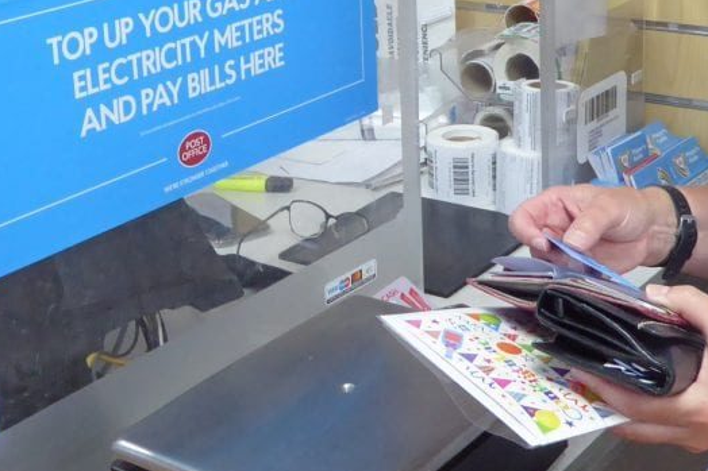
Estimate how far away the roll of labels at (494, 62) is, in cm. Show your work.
Edge pixels: (458, 83), (539, 43)
Real size across the line of sight ≈ 16.3 cm
Size in the image = √((539 − 458)² + (83 − 43)²) = 90 px
Focal length ≈ 1250 px
Distance from the camera = focal length × real size / size in the image = 1250 × 16.3 / 90 = 226.4 cm
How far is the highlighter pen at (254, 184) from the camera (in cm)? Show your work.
Edge pixels: (215, 184), (293, 184)
Real size across the line of sight ≈ 10.0 cm
Size in the image = 293 − 215 = 78 px
Distance from the camera = focal length × real size / size in the image = 1250 × 10.0 / 78 = 160.3 cm
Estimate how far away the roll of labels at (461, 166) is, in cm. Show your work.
Edge pixels: (461, 124), (461, 204)
Real size across the line of sight ≈ 13.8 cm
Size in the image = 204 − 124 = 80 px
Distance from the camera = focal length × real size / size in the image = 1250 × 13.8 / 80 = 215.6 cm
